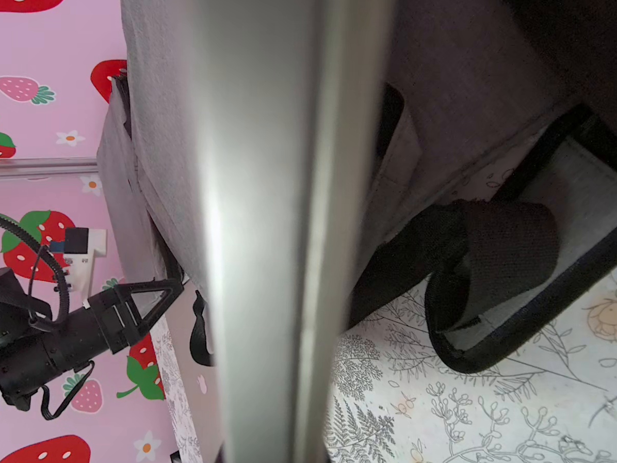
Tell me if the spot at <97, 334> is farther away than the spot at <586, 460>.
Yep.
Please tell me whether the spot at <485, 431> or the spot at <9, 415> is farther from the camera.
The spot at <9, 415>.
The spot at <35, 356> and the spot at <78, 262>: distance?
10.0 cm.
How far does the spot at <586, 460> sit from the spot at <9, 415>?
91.7 cm.
What is the distance between the camera and the spot at <78, 262>?
36.5 cm.
Give the depth of the spot at <611, 150> relative to the camera.
16.7 cm.
Estimate how far from the lens the spot at <35, 356> is.
32.4 cm.
Please compute the straight-line distance between the spot at <611, 150> and the spot at <485, 431>.
16.4 cm.
